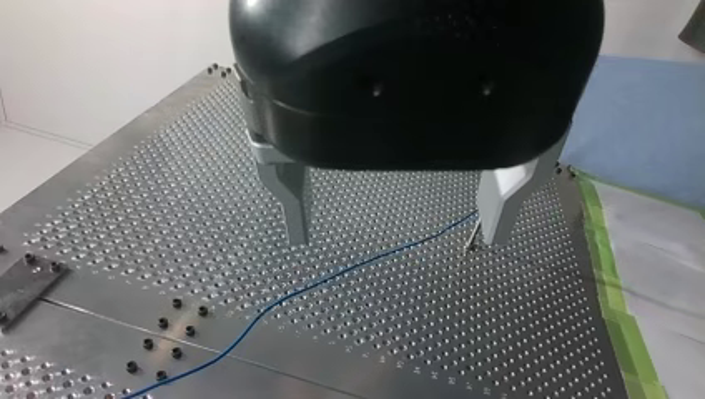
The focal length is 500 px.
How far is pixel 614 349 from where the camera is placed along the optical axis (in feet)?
2.166

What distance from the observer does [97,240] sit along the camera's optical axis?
0.615 meters

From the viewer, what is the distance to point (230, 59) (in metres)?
1.615

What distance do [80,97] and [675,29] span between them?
195.0 centimetres

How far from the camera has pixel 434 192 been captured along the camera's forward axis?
889 millimetres

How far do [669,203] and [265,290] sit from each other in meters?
0.909

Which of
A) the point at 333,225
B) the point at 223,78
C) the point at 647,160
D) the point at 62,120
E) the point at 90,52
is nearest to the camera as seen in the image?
the point at 333,225

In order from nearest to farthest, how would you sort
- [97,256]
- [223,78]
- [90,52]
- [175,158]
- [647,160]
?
[97,256] → [175,158] → [223,78] → [647,160] → [90,52]

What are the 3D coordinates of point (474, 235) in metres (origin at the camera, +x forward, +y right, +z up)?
(0.772, 0.178, -0.031)

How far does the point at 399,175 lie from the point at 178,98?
440mm

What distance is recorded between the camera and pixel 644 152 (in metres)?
1.241

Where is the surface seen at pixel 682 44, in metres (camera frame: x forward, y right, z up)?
(1.497, 0.961, 0.508)

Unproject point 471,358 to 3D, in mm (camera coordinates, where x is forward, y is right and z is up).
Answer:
(594, 133, -168)

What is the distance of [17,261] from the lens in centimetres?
55.7

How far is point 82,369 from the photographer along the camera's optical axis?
477 mm

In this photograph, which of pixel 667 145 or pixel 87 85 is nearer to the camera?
pixel 667 145

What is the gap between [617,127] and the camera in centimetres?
128.6

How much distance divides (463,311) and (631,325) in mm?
252

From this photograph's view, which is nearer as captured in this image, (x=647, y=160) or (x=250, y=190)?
(x=250, y=190)

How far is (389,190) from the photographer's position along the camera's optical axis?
85.8 cm

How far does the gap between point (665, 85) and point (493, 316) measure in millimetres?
1037

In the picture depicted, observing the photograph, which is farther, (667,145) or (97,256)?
(667,145)

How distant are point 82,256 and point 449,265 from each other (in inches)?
18.64
